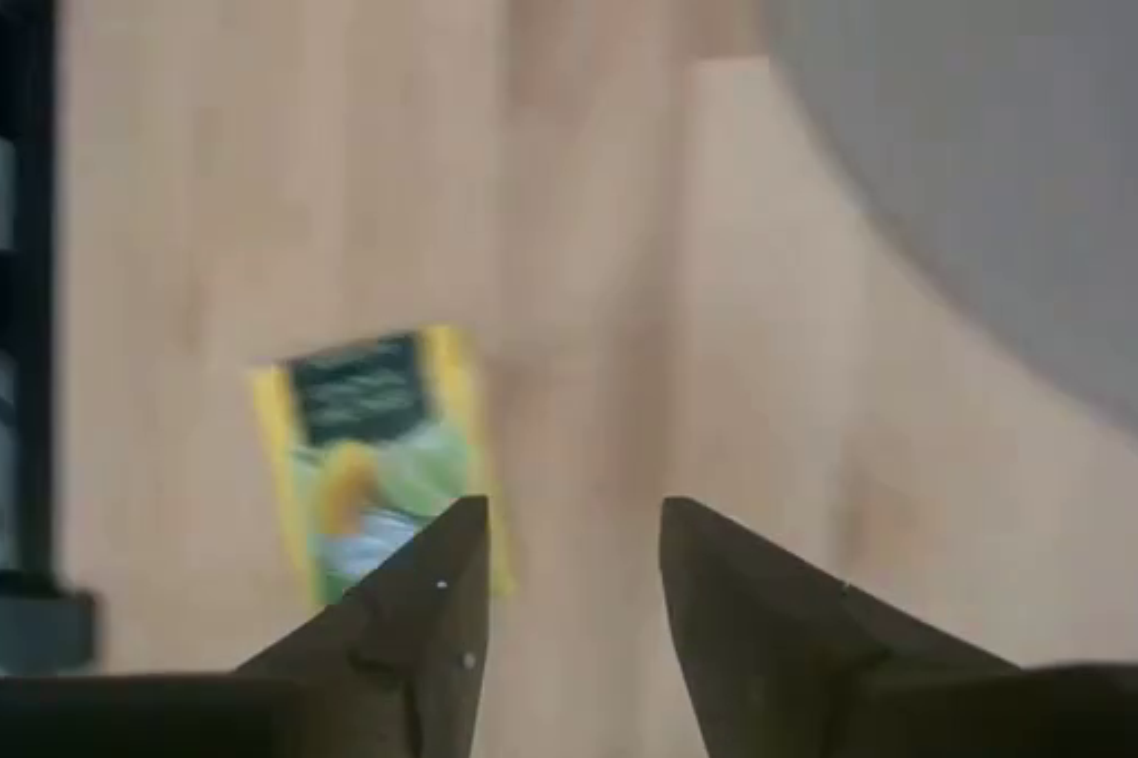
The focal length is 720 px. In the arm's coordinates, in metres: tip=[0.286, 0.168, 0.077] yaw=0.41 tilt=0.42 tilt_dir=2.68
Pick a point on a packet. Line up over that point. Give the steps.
Packet: at (374, 454)
Spot straight below the gripper: (643, 463)
Gap right in the picture: about -0.077 m
Gap up in the picture: about -0.001 m
Picture right, in the arm's axes = (cos(yaw), sin(yaw)) = (cos(0.41), sin(0.41)) = (0.917, 0.399)
Picture up, in the arm's axes = (-sin(yaw), cos(yaw)) = (-0.399, 0.917)
Move = gap right * picture right + gap up * picture up = -0.077 * (0.917, 0.399) + (-0.001) * (-0.399, 0.917) = (-0.070, -0.032) m
Target = tip + move = (0.286, 0.168) + (-0.070, -0.032) = (0.216, 0.136) m
Distance to move = sqrt((-0.070)^2 + (-0.032)^2) = 0.077 m
Already lined up (within 0.02 m)? 0.077 >= 0.02, so no
